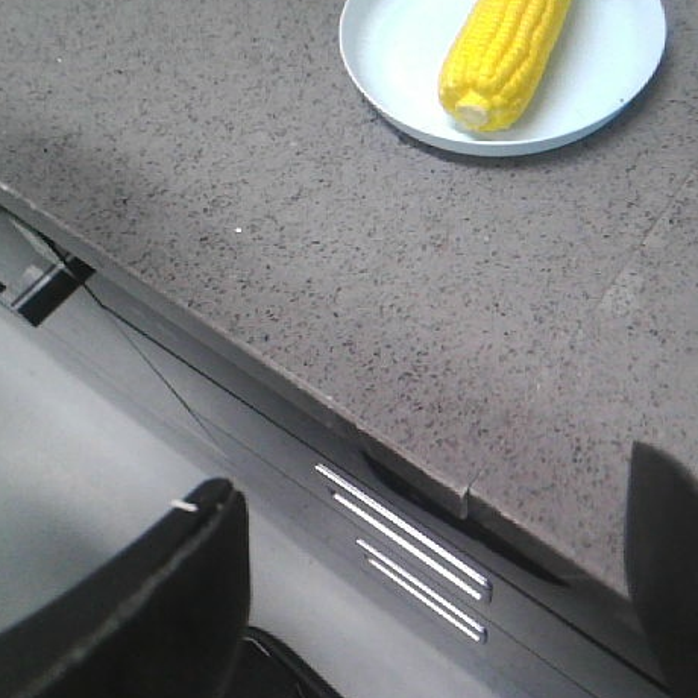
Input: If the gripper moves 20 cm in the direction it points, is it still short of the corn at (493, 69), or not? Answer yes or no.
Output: yes
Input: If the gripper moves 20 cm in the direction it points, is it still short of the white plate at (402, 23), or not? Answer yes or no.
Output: yes
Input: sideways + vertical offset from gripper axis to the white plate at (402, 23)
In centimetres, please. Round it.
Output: You'd move 2 cm to the left and 8 cm up.
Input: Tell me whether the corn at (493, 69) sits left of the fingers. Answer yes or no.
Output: no
